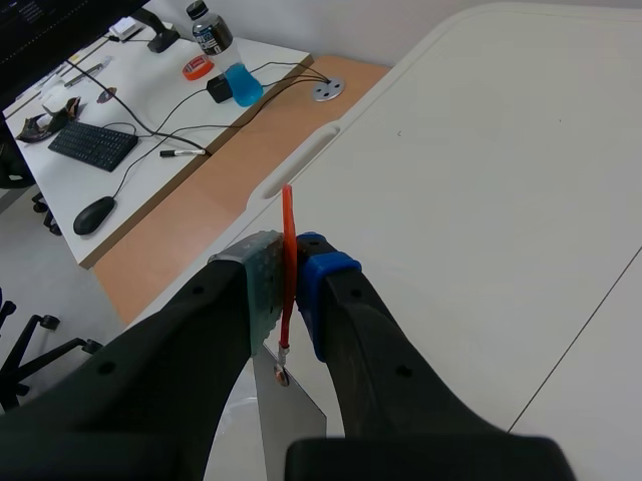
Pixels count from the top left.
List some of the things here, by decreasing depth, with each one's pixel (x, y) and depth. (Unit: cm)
red tape roll: [197, 68], 108.0 cm
black keyboard: [104, 148], 100.4 cm
black power adapter: [218, 87], 91.3 cm
black computer mouse: [88, 220], 82.8 cm
blue drink bottle: [213, 34], 76.1 cm

